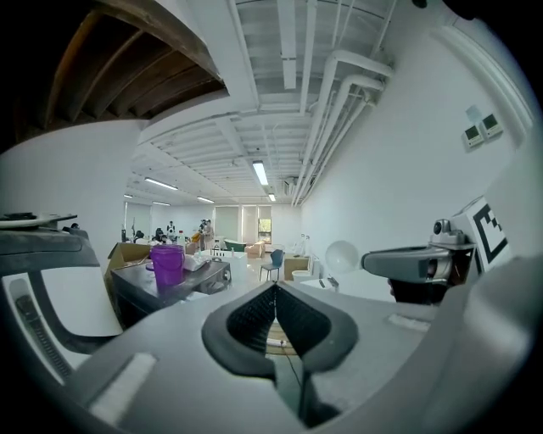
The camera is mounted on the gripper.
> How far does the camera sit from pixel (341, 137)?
Around 1308 millimetres.
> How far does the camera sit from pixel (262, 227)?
Around 5099 millimetres.
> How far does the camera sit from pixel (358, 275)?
Around 1293 millimetres.
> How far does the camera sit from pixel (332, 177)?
Around 2135 millimetres.
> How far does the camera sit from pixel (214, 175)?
Around 3500 millimetres.
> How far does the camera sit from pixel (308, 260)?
Around 2853 millimetres.
